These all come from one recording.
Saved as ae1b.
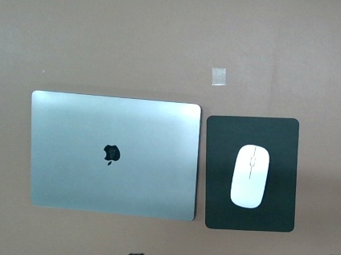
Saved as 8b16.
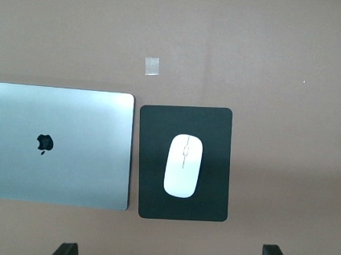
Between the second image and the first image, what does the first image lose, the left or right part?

right

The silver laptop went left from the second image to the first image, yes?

no

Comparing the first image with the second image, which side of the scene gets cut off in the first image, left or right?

right

